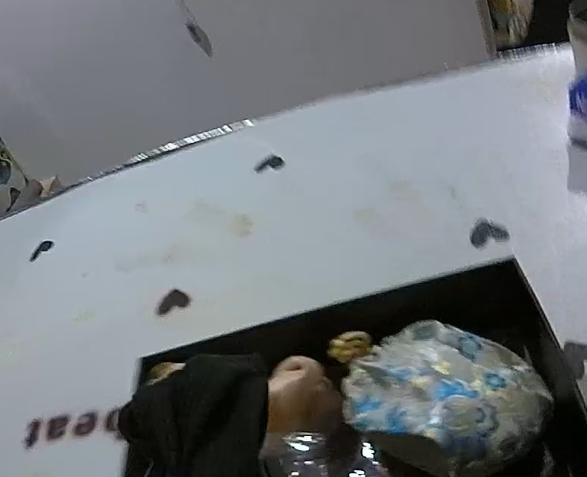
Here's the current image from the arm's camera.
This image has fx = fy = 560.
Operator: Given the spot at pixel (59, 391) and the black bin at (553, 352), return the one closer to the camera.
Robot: The black bin at (553, 352).
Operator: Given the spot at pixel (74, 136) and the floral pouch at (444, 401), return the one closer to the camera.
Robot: The floral pouch at (444, 401).
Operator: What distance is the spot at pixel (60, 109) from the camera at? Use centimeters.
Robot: 123.5 centimeters.
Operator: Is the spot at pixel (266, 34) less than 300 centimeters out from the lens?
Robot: Yes.
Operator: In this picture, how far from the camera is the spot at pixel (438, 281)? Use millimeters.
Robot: 262 millimeters.
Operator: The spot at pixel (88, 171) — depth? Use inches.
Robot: 52.7 inches.
